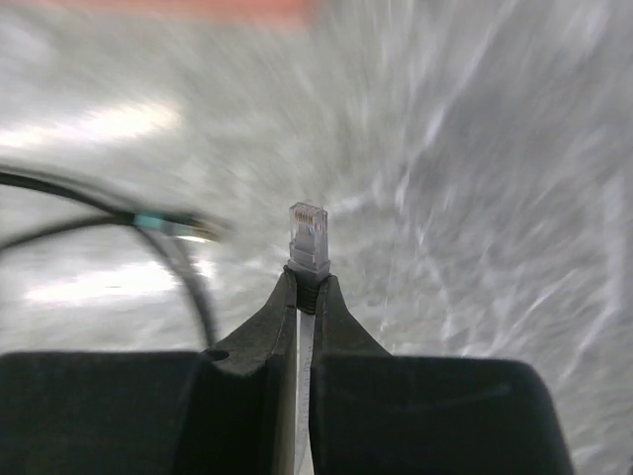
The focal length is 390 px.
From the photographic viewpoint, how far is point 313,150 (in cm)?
22.5

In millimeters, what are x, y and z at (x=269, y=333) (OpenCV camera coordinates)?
(-12, 22, 87)

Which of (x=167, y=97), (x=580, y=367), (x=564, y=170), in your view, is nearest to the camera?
(x=167, y=97)

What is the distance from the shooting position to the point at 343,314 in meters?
0.101

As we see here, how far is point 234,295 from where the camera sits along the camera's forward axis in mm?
247

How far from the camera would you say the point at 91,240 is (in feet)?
0.748

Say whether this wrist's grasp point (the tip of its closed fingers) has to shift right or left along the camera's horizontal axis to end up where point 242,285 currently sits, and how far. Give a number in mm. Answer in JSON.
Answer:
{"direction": "left", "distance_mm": 46}

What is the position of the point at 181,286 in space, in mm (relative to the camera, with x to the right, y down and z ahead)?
(-89, 32, 242)

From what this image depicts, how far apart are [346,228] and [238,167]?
7.4 centimetres

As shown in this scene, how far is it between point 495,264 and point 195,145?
0.668ft

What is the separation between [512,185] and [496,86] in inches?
2.42

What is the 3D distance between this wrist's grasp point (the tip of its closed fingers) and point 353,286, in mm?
108

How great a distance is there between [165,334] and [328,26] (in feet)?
0.688

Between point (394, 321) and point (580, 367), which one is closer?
point (394, 321)

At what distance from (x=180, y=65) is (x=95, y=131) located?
5.9 cm

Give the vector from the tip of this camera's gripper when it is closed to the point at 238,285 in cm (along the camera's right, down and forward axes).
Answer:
(-4.8, 1.3, 9.6)

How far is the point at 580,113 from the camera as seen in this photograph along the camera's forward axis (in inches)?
9.24

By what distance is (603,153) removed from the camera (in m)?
0.244

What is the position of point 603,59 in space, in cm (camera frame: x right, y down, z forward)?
(16.5, -10.3, 22.7)

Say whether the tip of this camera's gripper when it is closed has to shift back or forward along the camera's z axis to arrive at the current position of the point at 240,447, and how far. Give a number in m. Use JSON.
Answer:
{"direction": "back", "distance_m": 0.096}

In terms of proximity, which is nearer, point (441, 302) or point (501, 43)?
point (501, 43)

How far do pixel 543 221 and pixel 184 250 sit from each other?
0.755 ft

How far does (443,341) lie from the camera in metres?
0.273

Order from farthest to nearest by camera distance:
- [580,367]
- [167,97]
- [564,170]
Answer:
[580,367] → [564,170] → [167,97]

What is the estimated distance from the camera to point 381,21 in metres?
0.209

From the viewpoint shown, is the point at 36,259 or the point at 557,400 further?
the point at 557,400

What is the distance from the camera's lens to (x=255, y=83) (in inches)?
8.34
